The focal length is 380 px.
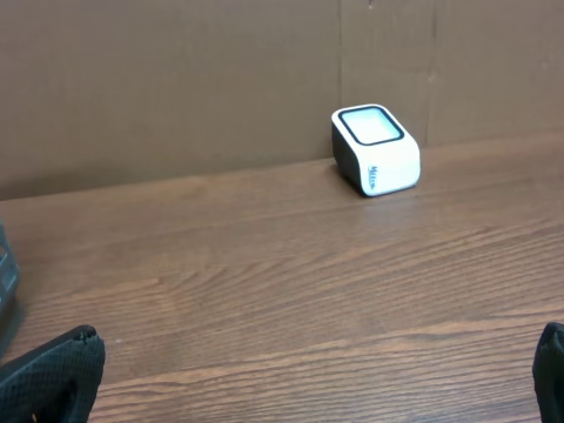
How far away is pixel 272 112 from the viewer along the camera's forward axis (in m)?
0.598

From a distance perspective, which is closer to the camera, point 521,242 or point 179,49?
point 521,242

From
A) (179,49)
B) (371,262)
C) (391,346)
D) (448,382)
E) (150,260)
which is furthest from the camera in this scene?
(179,49)

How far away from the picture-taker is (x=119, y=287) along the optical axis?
1.297ft

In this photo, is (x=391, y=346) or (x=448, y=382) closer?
(x=448, y=382)

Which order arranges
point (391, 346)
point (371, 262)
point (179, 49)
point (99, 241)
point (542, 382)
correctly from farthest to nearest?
point (179, 49) → point (99, 241) → point (371, 262) → point (391, 346) → point (542, 382)

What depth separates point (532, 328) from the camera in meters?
0.291

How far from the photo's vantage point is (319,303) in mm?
343

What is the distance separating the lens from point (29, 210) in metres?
0.569

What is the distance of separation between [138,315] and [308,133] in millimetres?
383

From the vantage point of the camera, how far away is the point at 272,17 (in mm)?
532

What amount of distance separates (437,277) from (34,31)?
594mm

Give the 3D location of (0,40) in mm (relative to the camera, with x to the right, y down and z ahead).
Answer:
(-376, -229, 532)

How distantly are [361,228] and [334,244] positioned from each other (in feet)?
0.146

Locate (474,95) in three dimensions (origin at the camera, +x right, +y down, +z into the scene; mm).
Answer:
(314, -190, 604)

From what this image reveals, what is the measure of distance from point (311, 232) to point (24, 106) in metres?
0.464

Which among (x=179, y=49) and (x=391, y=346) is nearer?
(x=391, y=346)

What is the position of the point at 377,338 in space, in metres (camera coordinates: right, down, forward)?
(0.077, 0.102, 0.301)

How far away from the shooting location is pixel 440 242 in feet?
1.317

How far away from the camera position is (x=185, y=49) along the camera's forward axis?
0.549 m

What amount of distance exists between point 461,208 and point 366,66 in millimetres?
262

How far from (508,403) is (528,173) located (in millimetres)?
384

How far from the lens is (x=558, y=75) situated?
598 mm
